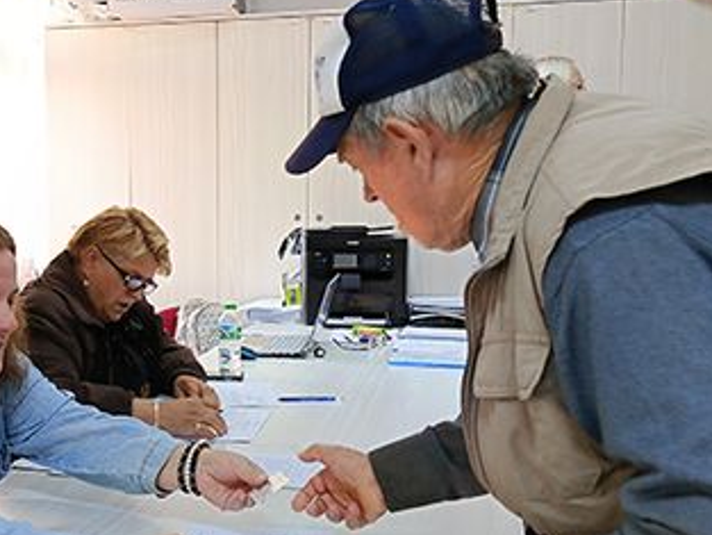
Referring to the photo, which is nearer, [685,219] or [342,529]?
[685,219]

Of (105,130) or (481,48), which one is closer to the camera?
(481,48)

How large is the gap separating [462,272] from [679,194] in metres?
3.68

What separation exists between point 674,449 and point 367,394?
1846 millimetres

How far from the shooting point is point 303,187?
4.69 m

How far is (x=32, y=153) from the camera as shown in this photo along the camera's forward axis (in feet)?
16.1

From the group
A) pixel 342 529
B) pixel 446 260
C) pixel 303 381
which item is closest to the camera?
pixel 342 529

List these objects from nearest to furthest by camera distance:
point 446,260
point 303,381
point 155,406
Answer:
point 155,406 → point 303,381 → point 446,260

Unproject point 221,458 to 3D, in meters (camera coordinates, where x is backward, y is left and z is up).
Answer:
(-1.70, 0.22, -0.31)

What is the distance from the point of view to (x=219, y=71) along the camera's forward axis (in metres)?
4.67

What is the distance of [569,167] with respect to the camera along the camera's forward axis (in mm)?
925

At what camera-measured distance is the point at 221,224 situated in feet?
15.6

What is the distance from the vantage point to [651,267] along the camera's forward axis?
2.73 ft

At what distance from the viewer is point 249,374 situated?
2.92m

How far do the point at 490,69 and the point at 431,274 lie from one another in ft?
11.8

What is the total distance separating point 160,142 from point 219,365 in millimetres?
2012

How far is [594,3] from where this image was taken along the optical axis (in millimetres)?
4453

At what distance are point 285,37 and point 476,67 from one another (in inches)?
147

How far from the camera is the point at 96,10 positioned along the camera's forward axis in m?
4.68

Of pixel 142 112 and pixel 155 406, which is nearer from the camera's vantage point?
pixel 155 406

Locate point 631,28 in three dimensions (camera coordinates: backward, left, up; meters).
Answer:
(-4.46, -1.10, 0.97)

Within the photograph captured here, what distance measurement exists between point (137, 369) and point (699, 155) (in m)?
2.10

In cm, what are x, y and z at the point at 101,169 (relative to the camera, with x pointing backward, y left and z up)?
(-479, 118, 46)
